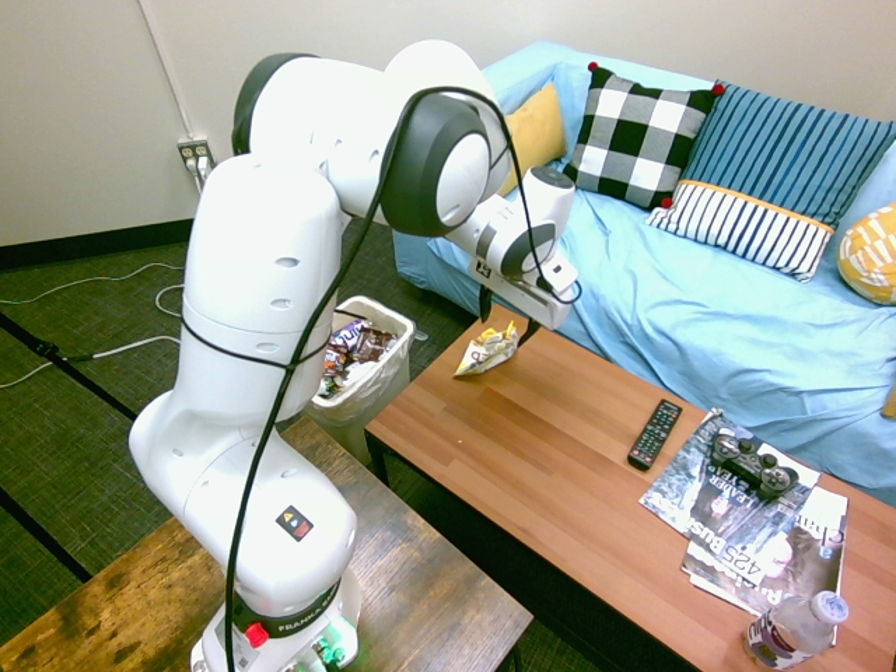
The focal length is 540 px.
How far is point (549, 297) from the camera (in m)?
0.880
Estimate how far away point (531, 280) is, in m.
0.875
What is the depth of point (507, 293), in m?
0.953
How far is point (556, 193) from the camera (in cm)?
76.7
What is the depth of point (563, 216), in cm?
80.3
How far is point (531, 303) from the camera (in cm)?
92.6
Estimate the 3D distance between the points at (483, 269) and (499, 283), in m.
0.038
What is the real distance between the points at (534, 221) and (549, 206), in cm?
3.7
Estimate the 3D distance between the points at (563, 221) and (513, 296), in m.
0.178
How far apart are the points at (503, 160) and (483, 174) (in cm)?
2.6
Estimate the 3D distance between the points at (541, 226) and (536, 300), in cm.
18.0
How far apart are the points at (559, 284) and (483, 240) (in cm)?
16.9
